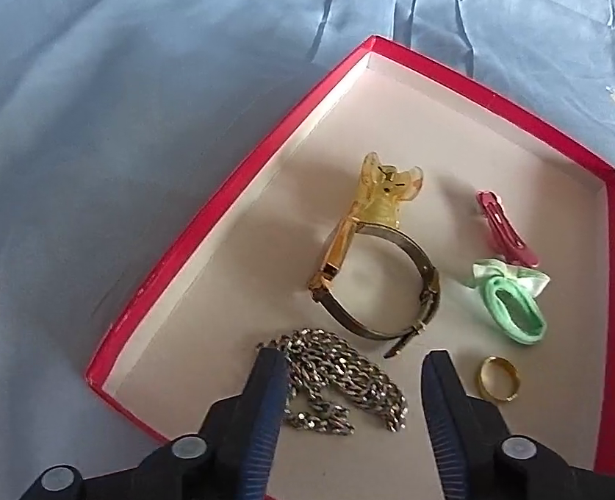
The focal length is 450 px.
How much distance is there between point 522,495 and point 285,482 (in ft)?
0.371

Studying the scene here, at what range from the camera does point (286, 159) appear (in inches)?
9.51

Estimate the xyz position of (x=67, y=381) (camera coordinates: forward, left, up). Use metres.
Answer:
(0.158, 0.097, -0.052)

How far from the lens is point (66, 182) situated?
0.738 feet

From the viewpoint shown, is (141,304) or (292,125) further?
(292,125)

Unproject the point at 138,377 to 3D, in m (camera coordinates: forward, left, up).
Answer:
(0.166, 0.068, -0.050)

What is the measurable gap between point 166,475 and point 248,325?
118mm

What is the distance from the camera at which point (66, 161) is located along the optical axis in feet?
0.771

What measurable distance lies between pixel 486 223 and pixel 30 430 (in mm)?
252

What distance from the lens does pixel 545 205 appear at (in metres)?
0.268

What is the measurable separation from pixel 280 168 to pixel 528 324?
15.3 centimetres

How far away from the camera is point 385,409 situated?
17.6cm

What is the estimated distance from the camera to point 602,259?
24.5 centimetres

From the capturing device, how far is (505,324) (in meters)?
0.199

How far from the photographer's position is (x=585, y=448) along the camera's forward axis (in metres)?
0.174

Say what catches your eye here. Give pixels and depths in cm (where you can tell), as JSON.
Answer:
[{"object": "red box", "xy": [241, 184], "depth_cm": 20.4}, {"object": "silver chain", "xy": [344, 390]}, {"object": "watch", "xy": [375, 279], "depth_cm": 21.3}, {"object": "gold ring", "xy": [500, 378]}, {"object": "green hair tie", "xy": [513, 304]}, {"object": "pink hair clip", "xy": [502, 227], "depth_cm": 23.7}]

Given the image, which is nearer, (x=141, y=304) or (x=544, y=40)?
(x=141, y=304)

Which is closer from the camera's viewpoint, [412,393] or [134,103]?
[412,393]
